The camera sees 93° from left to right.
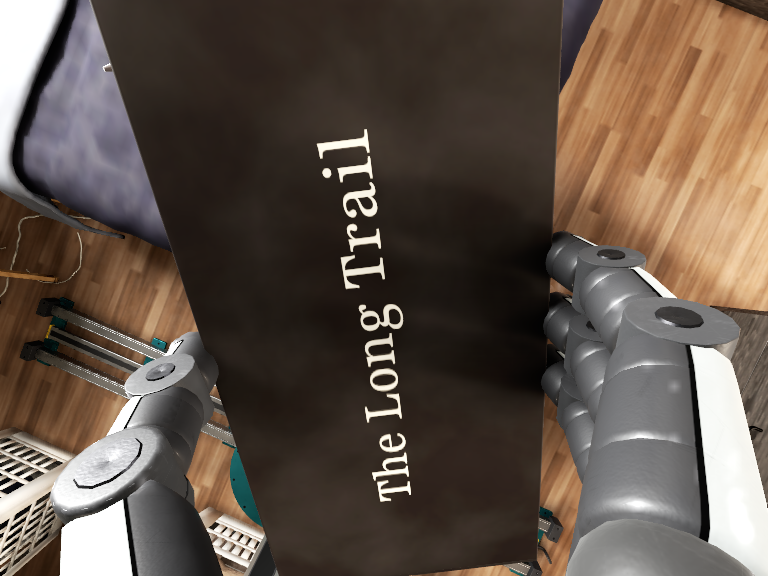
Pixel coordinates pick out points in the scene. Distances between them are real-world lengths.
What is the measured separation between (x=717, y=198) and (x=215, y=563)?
1926 mm

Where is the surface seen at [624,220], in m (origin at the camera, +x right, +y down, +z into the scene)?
(0.946, -0.266, 1.424)

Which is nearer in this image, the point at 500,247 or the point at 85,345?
the point at 500,247

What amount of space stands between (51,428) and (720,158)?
9.715 ft

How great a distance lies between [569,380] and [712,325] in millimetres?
62

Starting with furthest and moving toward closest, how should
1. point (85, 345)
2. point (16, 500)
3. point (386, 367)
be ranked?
point (85, 345) > point (16, 500) > point (386, 367)

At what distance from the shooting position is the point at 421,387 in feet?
0.437

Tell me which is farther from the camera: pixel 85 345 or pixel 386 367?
pixel 85 345

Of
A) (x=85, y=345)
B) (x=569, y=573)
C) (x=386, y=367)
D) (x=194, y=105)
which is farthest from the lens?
(x=85, y=345)

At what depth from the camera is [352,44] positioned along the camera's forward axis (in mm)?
95

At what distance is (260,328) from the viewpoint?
12.3 cm

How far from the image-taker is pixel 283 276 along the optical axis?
0.382 ft

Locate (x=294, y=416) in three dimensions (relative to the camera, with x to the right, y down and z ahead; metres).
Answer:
(-0.034, 0.048, 0.136)

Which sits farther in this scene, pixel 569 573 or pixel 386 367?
pixel 386 367

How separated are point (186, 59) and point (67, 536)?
0.362ft

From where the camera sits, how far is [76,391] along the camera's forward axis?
1556 mm

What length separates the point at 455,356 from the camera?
5.09 inches

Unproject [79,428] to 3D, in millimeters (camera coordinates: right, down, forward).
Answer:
(-1314, 606, 1563)

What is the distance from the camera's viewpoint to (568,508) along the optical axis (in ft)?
4.868

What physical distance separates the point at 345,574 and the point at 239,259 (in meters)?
0.153

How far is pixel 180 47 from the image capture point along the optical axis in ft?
0.309

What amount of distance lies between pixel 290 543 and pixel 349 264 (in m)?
0.131

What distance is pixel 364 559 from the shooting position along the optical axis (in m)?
0.164
